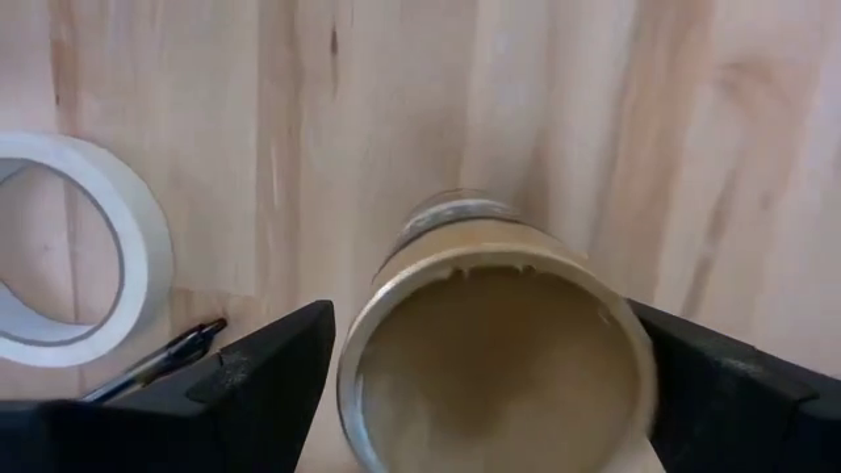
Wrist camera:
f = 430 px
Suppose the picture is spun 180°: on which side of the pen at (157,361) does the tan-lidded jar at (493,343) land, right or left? left
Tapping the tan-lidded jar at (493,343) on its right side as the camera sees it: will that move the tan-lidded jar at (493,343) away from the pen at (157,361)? no
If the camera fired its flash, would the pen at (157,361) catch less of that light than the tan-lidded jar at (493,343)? yes
